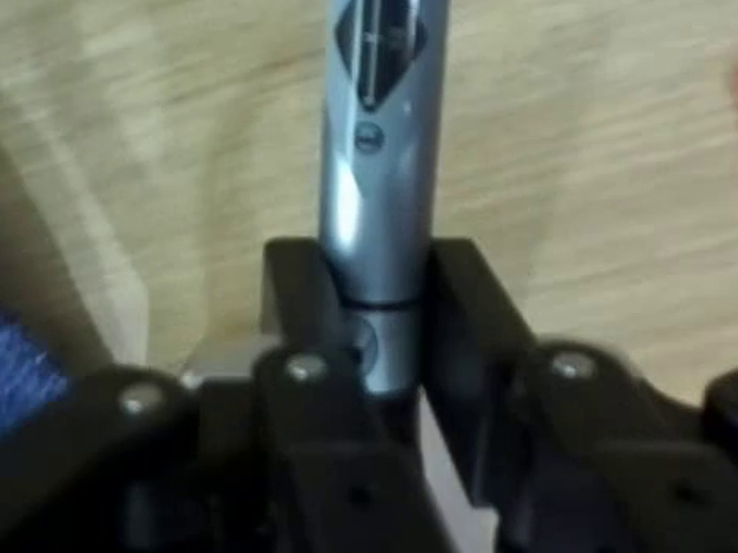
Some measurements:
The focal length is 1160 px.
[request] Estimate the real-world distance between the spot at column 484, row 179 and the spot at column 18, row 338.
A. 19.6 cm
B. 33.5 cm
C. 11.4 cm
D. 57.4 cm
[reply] C
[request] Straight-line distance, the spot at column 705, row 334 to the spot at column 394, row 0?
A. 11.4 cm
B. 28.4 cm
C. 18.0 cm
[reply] C
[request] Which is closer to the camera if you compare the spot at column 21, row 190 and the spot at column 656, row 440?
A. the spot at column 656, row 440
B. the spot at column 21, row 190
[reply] A
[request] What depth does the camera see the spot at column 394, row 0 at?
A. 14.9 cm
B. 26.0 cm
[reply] A
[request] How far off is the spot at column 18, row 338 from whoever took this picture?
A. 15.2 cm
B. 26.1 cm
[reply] B
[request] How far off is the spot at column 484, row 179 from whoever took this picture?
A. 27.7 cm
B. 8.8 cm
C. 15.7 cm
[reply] A
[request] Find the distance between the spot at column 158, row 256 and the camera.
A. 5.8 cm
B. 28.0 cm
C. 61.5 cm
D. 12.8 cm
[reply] B
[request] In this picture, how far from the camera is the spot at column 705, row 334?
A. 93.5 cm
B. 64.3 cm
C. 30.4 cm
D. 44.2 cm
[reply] C
